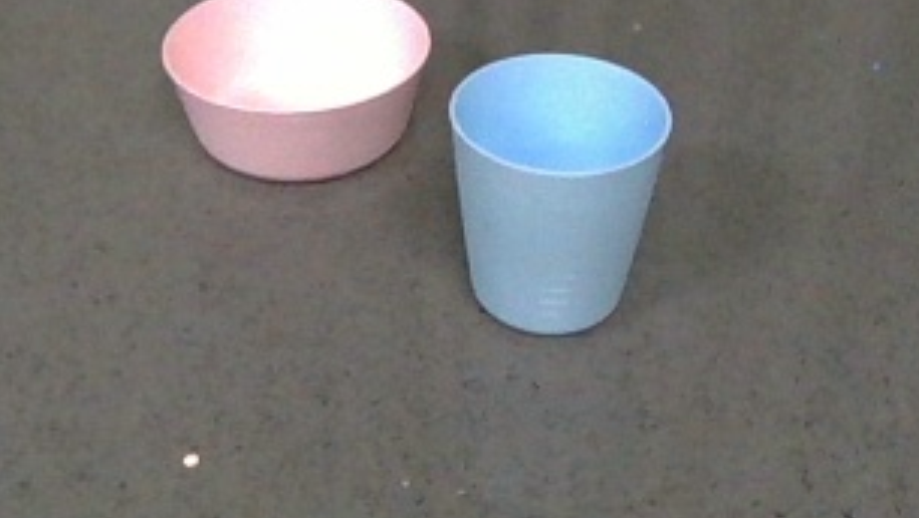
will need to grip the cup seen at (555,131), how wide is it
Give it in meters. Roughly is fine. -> It measures about 0.06 m.
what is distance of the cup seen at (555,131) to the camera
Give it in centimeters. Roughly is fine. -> Estimated at 46 cm.
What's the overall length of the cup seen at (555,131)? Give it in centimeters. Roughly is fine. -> 10 cm or so.
